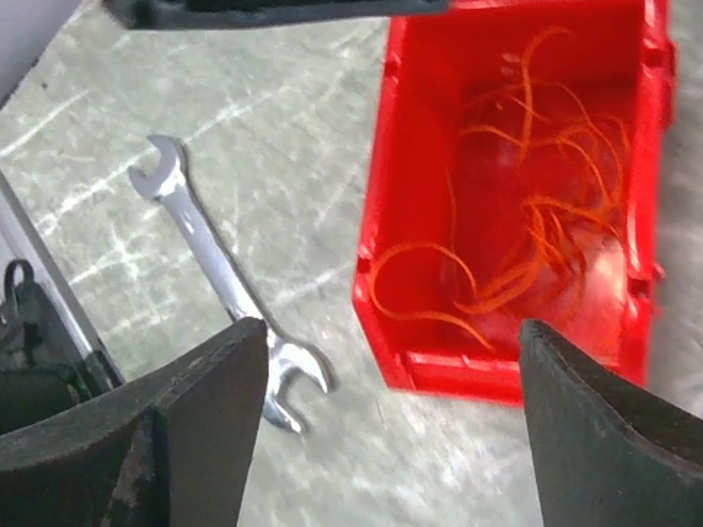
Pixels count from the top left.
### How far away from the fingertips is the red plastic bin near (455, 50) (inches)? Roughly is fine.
8 in

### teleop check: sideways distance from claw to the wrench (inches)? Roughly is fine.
6 in to the left

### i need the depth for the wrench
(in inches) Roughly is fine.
17 in

